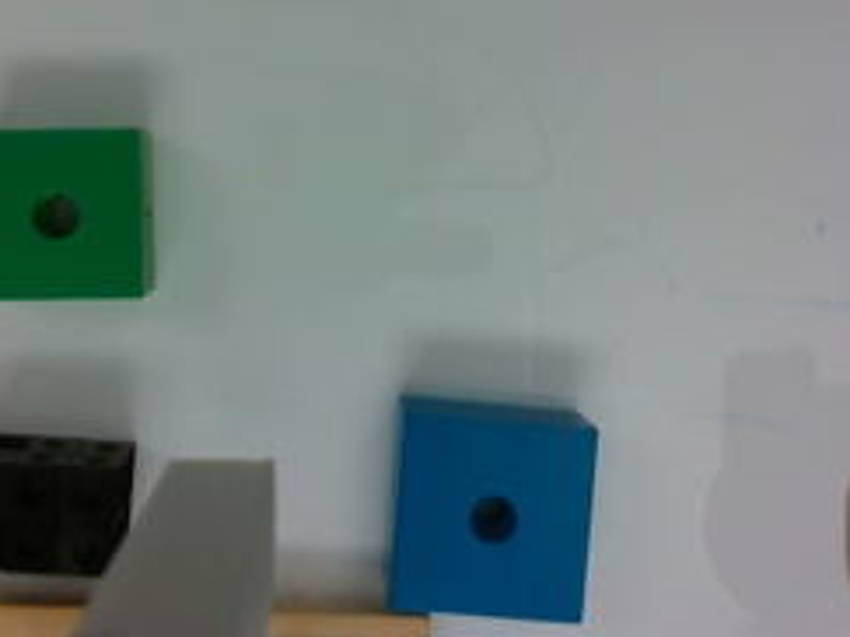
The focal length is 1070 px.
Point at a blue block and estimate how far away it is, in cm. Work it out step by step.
Location: (494, 498)
Edges: (396, 502), (588, 516)
Apparent span = √((588 − 396)² + (516 − 502)²) = 193 px
Real span ≈ 6.8 cm
Depth = focal length × real span / apparent span = 1070 × 6.8 / 193 = 37.7 cm
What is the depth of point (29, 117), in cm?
40.3
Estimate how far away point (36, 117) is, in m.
0.40
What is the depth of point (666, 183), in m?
0.41
